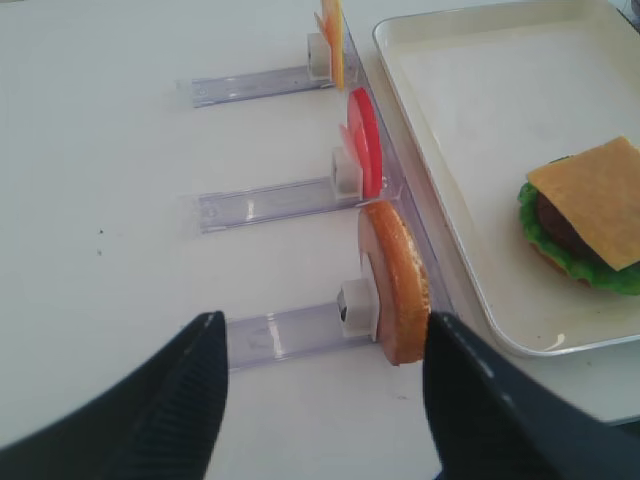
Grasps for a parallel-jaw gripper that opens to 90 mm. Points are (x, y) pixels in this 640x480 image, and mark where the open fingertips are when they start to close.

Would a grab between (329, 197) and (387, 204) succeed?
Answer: No

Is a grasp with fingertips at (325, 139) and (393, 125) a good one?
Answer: Yes

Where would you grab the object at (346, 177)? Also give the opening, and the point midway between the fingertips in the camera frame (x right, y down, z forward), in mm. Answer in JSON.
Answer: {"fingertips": [[328, 124], [399, 158]], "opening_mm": 63, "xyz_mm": [31, -58, 363]}

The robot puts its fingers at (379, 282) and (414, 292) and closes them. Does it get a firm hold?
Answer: No

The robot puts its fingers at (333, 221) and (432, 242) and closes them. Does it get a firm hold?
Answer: Yes

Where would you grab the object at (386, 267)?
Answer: [[351, 272], [444, 303]]

